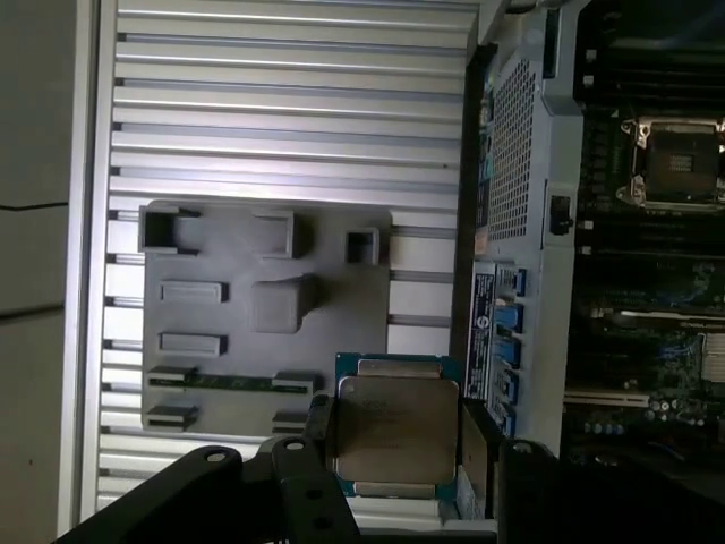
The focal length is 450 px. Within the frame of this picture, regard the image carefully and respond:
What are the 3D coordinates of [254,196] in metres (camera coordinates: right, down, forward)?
(-0.098, -0.072, 0.400)

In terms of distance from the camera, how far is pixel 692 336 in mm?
373

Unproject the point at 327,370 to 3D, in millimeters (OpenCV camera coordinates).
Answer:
(-32, 83, 399)

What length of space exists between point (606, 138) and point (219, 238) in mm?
340

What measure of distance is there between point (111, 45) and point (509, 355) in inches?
16.79

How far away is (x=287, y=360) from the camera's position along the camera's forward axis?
39.9 cm

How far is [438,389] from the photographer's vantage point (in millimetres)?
157

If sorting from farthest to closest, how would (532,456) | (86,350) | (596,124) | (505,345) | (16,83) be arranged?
(16,83) > (86,350) > (596,124) > (505,345) > (532,456)

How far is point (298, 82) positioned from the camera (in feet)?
1.30

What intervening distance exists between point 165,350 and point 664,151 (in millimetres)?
457

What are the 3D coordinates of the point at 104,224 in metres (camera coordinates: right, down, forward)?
(-0.236, -0.048, 0.405)

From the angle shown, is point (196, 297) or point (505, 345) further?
point (196, 297)

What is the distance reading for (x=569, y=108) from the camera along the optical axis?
229mm

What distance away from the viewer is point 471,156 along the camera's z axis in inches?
14.89

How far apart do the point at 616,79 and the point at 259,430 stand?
1.402 ft

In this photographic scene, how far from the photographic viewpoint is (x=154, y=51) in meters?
0.40

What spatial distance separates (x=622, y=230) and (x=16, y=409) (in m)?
1.55

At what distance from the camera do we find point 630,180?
1.207ft

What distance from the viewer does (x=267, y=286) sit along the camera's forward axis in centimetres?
25.8

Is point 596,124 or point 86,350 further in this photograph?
point 86,350

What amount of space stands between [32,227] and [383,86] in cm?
127.2

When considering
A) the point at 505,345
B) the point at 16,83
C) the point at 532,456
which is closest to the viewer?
the point at 532,456
